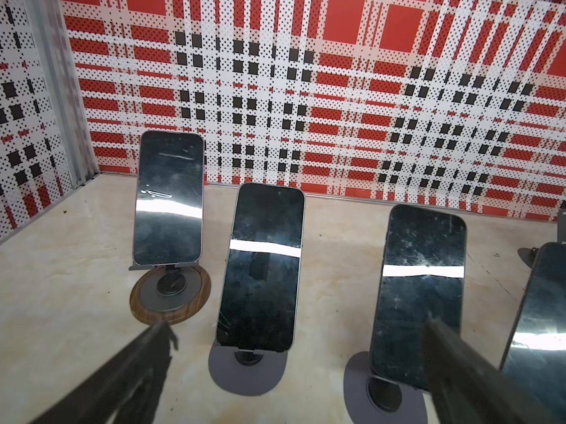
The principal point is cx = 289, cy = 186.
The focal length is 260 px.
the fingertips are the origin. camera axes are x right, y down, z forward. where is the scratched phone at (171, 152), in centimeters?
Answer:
(-14.7, -8.8, 22.1)
